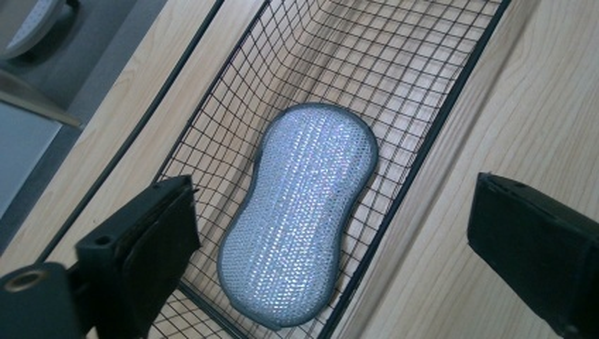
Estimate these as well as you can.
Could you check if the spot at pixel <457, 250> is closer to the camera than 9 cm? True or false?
False.
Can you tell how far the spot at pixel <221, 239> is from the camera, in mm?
267 mm.
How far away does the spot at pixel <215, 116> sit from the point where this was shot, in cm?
30.1 cm.
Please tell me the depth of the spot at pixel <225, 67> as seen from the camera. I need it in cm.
21.1 cm.
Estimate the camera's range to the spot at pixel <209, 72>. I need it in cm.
31.8 cm.
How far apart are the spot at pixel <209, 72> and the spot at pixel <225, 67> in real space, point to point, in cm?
11.9 cm.
